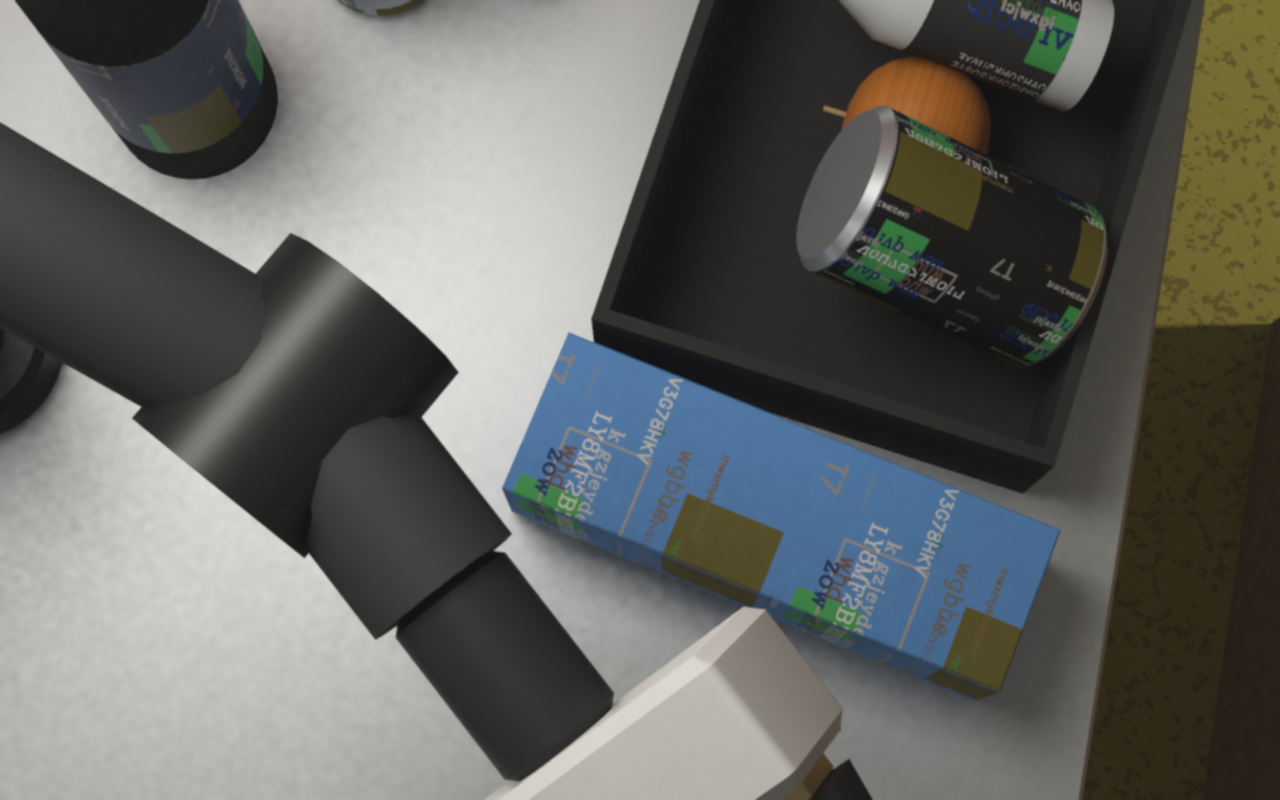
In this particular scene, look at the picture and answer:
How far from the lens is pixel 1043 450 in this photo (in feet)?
2.897

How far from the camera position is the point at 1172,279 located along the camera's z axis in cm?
193.9

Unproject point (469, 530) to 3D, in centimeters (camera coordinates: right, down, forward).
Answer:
(-4.8, 3.7, 60.6)

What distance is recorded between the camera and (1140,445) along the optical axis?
1.910 meters

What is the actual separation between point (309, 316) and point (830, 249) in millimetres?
314

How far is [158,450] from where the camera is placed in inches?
37.78

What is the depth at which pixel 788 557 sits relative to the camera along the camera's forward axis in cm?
88.0

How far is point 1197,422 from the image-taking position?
6.280 ft

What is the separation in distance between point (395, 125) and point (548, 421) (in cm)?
18.2

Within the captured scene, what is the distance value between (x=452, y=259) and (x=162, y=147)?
13.7 cm

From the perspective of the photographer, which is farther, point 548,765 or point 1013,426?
point 1013,426

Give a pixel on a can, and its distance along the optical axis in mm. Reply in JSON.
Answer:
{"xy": [951, 237], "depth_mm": 856}

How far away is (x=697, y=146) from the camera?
3.226 ft

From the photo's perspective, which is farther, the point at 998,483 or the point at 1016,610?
the point at 998,483

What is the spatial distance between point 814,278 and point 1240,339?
1.062m

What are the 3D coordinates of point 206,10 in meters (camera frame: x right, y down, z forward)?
(-0.170, -0.152, 0.842)

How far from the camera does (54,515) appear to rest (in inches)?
37.57

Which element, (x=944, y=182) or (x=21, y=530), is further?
(x=21, y=530)
